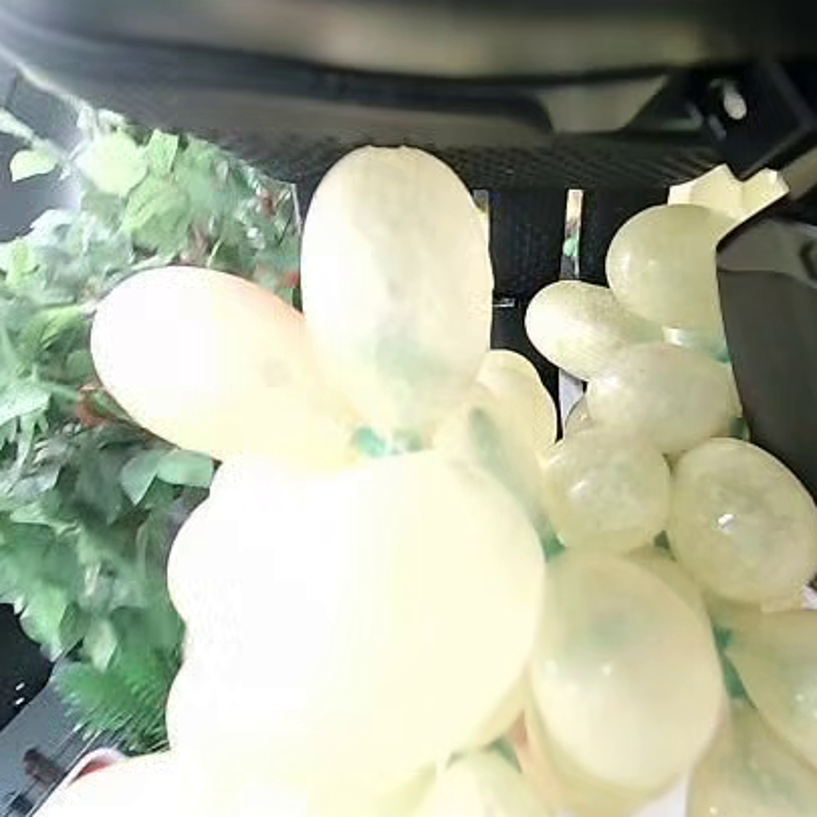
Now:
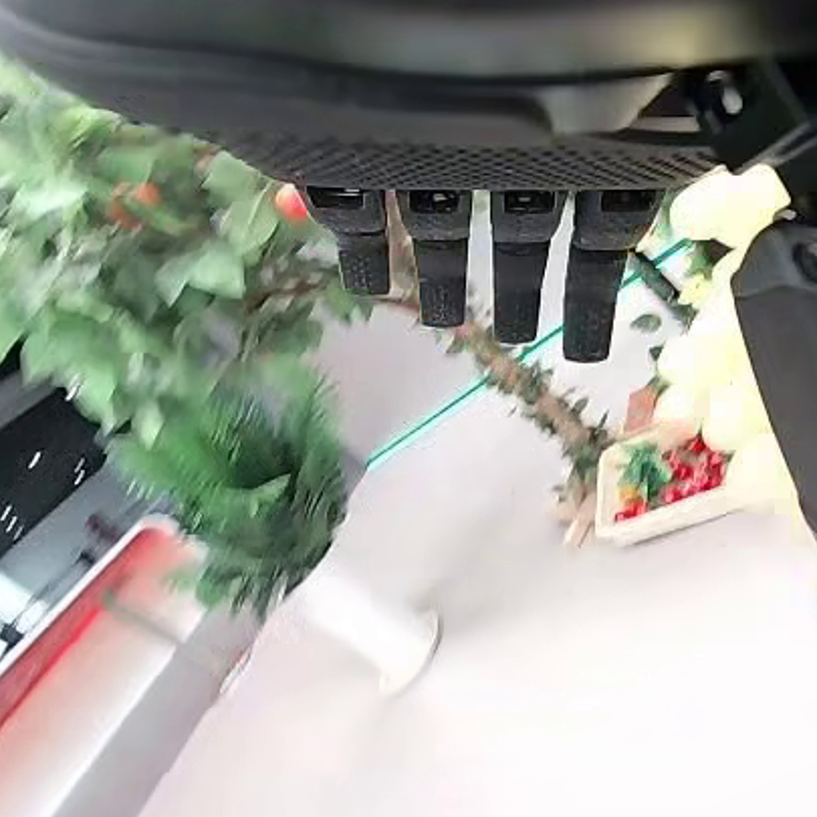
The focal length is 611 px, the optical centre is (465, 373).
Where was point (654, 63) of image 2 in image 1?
on the gripper
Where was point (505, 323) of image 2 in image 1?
moved
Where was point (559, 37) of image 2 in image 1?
on the gripper
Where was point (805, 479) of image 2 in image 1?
on the gripper
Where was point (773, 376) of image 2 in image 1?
on the gripper
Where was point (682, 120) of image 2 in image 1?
on the gripper
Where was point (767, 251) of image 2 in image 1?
on the gripper
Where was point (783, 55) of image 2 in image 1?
on the gripper
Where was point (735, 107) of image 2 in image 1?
on the gripper
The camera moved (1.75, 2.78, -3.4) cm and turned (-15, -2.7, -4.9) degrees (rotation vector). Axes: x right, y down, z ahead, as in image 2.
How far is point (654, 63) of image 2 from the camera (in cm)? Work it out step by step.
In image 1: it moves with the camera, so can't triangulate
Estimated depth ≈ 5.2 cm
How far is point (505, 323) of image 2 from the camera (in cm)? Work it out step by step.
In image 1: it moved, so can't triangulate
Estimated depth ≈ 19.8 cm
